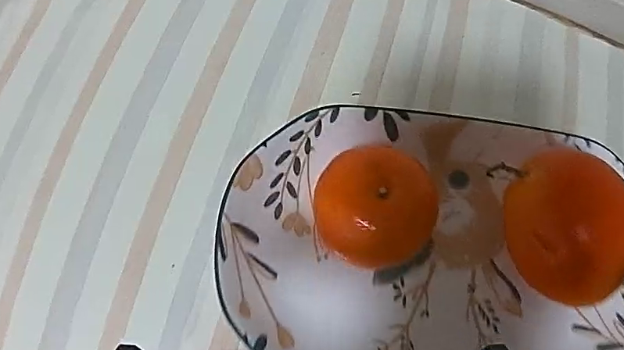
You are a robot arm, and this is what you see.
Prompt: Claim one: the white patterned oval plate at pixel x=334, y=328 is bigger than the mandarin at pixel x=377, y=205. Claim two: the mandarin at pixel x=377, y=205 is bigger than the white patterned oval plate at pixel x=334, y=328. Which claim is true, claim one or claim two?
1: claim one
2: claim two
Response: 1

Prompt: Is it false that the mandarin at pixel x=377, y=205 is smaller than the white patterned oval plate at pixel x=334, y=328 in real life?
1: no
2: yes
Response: 1

